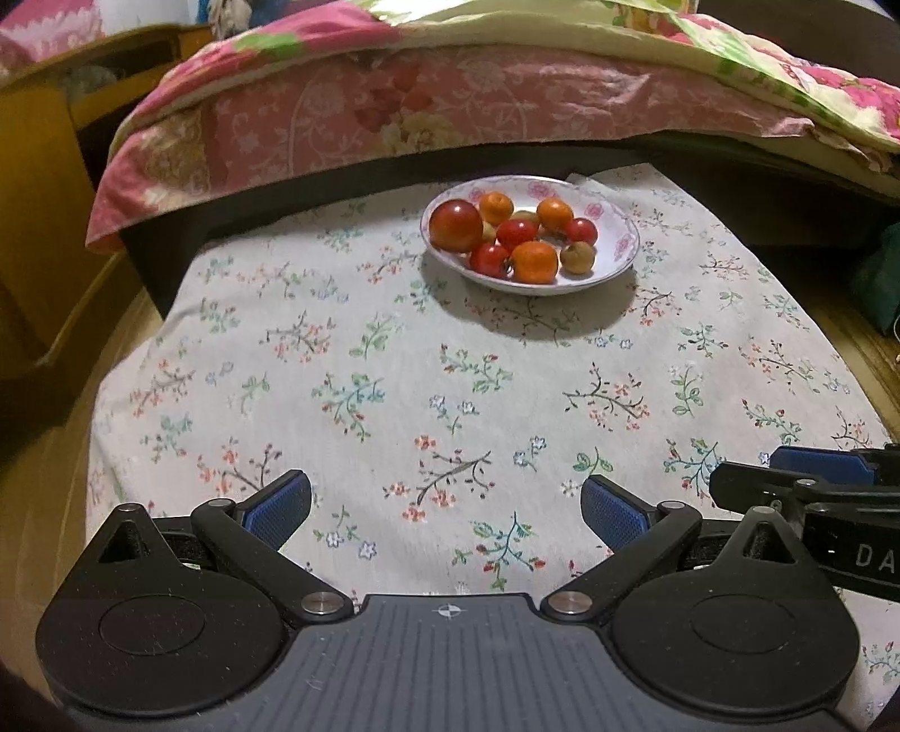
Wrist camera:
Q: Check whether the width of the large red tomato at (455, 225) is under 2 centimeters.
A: no
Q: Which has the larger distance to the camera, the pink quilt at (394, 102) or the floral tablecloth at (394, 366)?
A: the pink quilt
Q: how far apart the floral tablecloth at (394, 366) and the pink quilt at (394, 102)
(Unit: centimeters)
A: about 28.2 centimeters
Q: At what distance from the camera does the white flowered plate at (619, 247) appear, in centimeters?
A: about 31.9 centimeters
